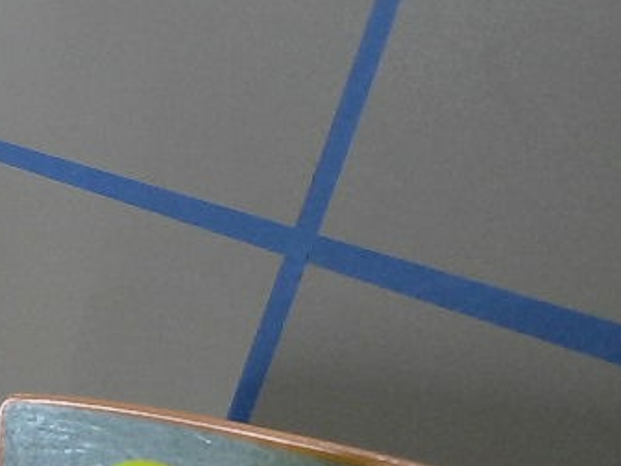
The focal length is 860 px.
Say how much deeper the surface at (304, 339) sits than the surface at (529, 380).
The additional distance from the camera to the surface at (304, 339), beyond the surface at (529, 380), is 4.5 centimeters.
Say the depth of the surface at (54, 84).
The distance from the camera to the surface at (54, 84) is 40.1 centimeters.
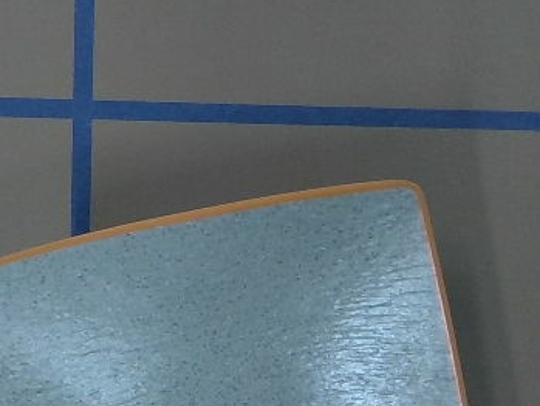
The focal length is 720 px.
Say the depth of the surface at (409, 354).
The distance from the camera to the surface at (409, 354) is 33.3 centimeters.
